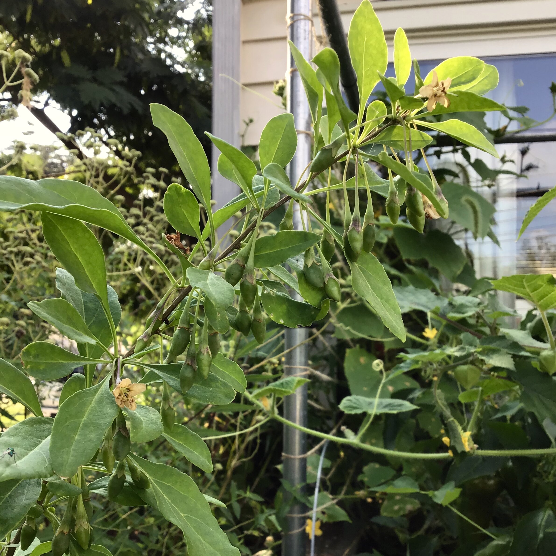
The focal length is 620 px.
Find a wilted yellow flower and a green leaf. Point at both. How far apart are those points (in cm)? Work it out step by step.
Wilted yellow flower: pixel (436, 92), depth ≈ 21.1 cm
Green leaf: pixel (77, 253), depth ≈ 22.5 cm
Offset across the image ≈ 13.8 cm
Depth offset = 22.5 − 21.1 = 1.4 cm
Total distance = √(offset across the image² + depth offset²) = √(13.8² + 1.4²) = 13.9 cm
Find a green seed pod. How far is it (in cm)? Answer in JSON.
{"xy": [204, 352], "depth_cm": 22.2}
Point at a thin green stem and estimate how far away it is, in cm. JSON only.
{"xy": [471, 522], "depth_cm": 47.9}
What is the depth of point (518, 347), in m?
0.505
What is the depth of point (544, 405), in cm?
47.8
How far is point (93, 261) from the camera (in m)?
0.229
